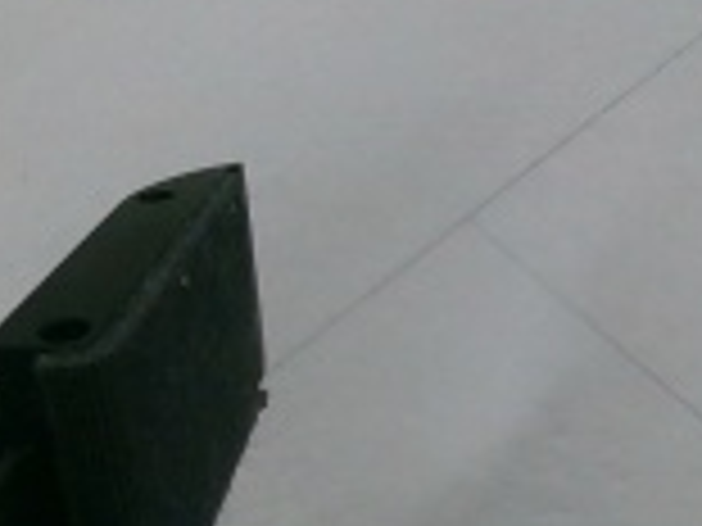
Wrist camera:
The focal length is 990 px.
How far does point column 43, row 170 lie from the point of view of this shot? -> 7.6 inches
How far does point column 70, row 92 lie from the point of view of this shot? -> 8.0 inches
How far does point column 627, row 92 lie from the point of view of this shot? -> 7.3 inches
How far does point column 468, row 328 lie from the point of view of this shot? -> 6.4 inches
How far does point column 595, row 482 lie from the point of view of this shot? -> 5.7 inches
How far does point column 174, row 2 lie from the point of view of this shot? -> 8.4 inches
